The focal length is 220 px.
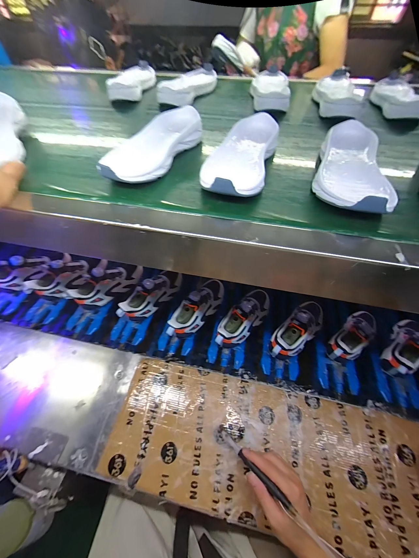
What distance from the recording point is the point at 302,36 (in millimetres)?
664

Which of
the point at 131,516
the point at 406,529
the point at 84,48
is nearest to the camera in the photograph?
the point at 406,529

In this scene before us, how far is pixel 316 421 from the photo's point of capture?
43.5cm

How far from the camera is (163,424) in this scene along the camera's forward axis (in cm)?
45.3

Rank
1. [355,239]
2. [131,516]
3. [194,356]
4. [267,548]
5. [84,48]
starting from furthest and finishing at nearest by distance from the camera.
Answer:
[84,48], [194,356], [131,516], [267,548], [355,239]

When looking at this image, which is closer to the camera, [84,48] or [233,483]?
[233,483]

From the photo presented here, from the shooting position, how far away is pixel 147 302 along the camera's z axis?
605 millimetres

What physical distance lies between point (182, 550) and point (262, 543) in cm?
15.1

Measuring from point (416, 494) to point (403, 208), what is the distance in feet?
1.471

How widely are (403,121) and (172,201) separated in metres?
0.461

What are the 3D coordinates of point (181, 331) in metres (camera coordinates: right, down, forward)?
(-0.070, 0.132, 0.565)

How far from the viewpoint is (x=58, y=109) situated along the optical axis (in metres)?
0.494

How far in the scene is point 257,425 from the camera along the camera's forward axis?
0.442 m

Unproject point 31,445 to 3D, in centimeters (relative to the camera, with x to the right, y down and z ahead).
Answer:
(-34.6, 32.4, 43.5)

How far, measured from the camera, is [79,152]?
1.269 feet

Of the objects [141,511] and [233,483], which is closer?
[233,483]

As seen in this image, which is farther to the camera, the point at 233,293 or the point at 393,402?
the point at 233,293

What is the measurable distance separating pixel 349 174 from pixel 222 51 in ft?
2.001

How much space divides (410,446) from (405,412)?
66mm

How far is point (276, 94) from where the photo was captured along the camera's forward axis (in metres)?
0.442

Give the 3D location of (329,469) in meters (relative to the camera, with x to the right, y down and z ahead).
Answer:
(0.209, 0.333, 0.390)

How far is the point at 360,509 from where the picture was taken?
0.357 metres

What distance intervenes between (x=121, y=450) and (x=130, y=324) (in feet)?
0.948
